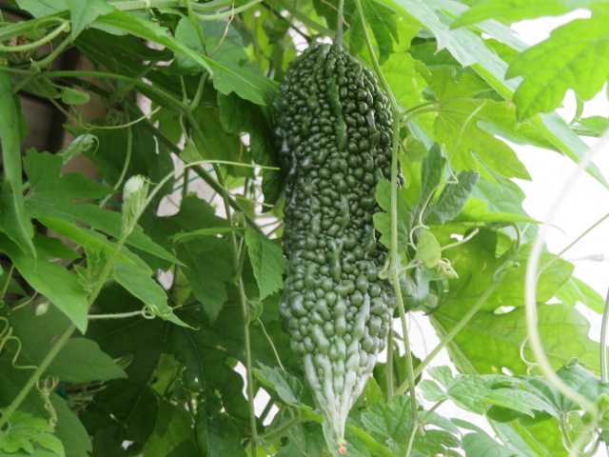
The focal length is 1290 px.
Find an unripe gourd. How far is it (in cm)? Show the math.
Pixel: (335, 225)
Opposite edges: (329, 45), (341, 450)
Apparent size = √((341 - 329)² + (450 - 45)²) = 405 px
Physical size ≈ 23.3 cm
Distance = focal length · physical size / apparent size = 1290 · 23.3 / 405 = 74.2 cm
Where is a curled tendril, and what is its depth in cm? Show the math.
Pixel: (46, 397)
Opposite edges: (47, 376), (53, 427)
Apparent size = √((53 - 47)² + (427 - 376)²) = 51 px
Physical size ≈ 3.0 cm
Distance = focal length · physical size / apparent size = 1290 · 3.0 / 51 = 75.9 cm
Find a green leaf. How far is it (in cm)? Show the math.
Pixel: (219, 67)
Opposite edges: (99, 17), (272, 93)
Apparent size = √((272 - 99)² + (93 - 17)²) = 189 px
Physical size ≈ 11.2 cm
Distance = focal length · physical size / apparent size = 1290 · 11.2 / 189 = 76.4 cm
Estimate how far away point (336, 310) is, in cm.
69.9
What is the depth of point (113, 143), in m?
0.946
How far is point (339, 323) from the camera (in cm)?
69.4
